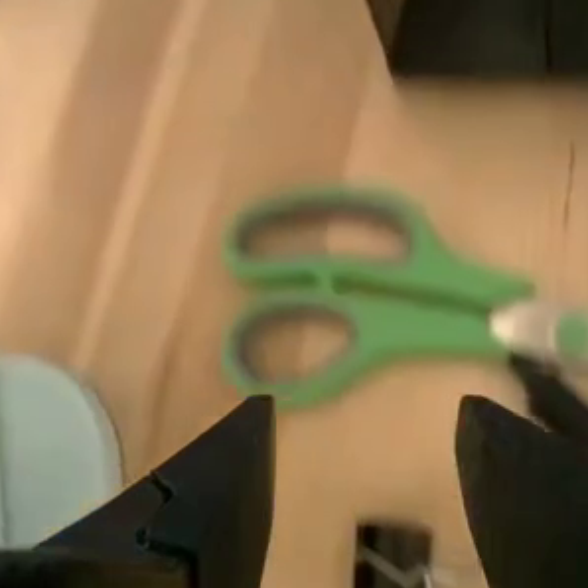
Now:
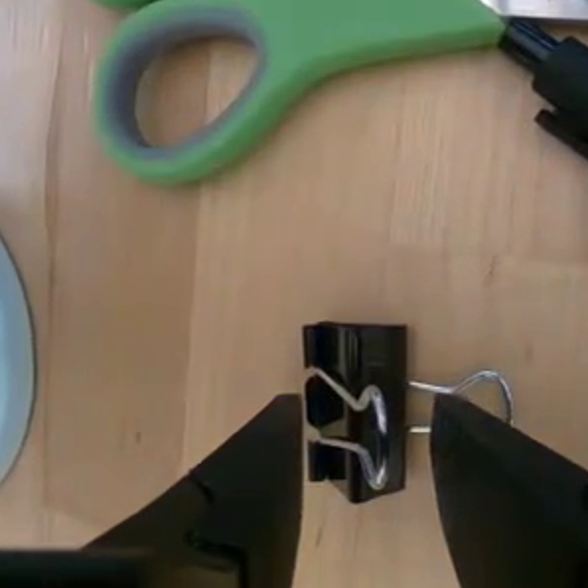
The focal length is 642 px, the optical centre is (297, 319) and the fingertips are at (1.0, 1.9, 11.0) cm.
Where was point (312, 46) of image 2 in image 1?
[386, 338]
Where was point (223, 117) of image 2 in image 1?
[315, 369]
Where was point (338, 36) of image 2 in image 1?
[405, 337]
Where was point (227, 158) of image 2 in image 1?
[314, 396]
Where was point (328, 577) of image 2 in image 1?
out of view
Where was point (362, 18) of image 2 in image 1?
[422, 329]
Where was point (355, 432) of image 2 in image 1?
out of view
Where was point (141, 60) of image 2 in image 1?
[260, 320]
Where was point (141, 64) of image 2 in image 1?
[261, 323]
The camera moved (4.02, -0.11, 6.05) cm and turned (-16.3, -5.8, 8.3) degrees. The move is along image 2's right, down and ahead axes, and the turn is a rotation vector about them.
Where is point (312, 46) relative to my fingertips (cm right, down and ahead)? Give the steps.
In image 1: (386, 338)
Lens distortion: small
Corrected for the turn = (386, 338) rotated by (16.3, 5.8, -8.3) degrees = (446, 132)
Shift in x = 446 - 312 = 134 px
Pixels from centre = 446 - 297 = 149 px
Depth = (focal length · move right - pixels from centre · move ahead) / shift = (642 · 4.02 - 149 · 6.05) / 134 = (2580.84 - 901.45) / 134 = 1679.39 / 134 = 12.5 cm
Right of the camera = (x - centre x) · depth / focal length = (312 - 297) · 12.5 / 642 = 0.3 cm
Down from the camera = (y - centre y) · depth / focal length = (46 - 319) · 12.5 / 642 = -5.3 cm
Offset = (right, down, depth) - fingertips = (0.3, -5.3, 12.5) - (1.0, 1.9, 11.0) = (-0.7, -7.2, 1.5) cm
Is that point where the fingertips would close? no
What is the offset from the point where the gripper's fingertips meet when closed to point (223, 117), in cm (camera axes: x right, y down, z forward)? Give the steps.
In image 1: (315, 369)
Lens distortion: small
Corrected for the turn = (315, 369) rotated by (16.3, 5.8, -8.3) degrees = (375, 176)
Shift in x = 375 - 223 = 152 px
Pixels from centre = 375 - 297 = 78 px
Depth = (focal length · move right - pixels from centre · move ahead) / shift = (642 · 4.02 - 78 · 6.05) / 152 = (2580.84 - 471.9) / 152 = 2108.94 / 152 = 13.9 cm
Right of the camera = (x - centre x) · depth / focal length = (223 - 297) · 13.9 / 642 = -1.6 cm
Down from the camera = (y - centre y) · depth / focal length = (117 - 319) · 13.9 / 642 = -4.4 cm
Offset = (right, down, depth) - fingertips = (-1.6, -4.4, 13.9) - (1.0, 1.9, 11.0) = (-2.6, -6.3, 2.9) cm
Is that point where the fingertips would close? no
